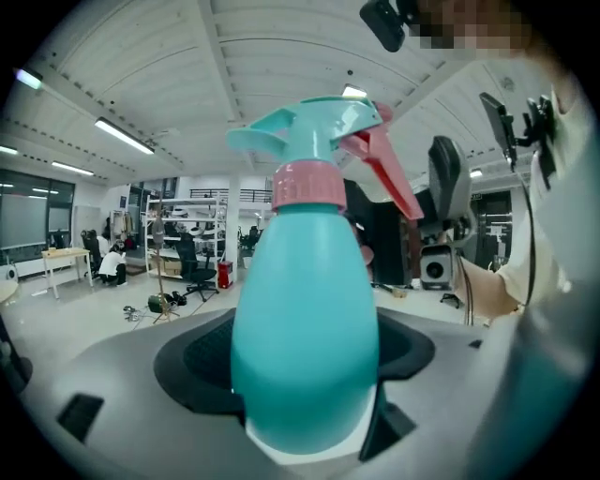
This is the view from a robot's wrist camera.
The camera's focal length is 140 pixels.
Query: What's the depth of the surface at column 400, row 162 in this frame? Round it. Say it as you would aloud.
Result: two hundred sixty centimetres
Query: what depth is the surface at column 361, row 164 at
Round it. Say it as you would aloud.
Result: two hundred ninety-five centimetres
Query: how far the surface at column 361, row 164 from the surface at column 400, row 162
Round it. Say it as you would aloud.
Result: ninety-three centimetres
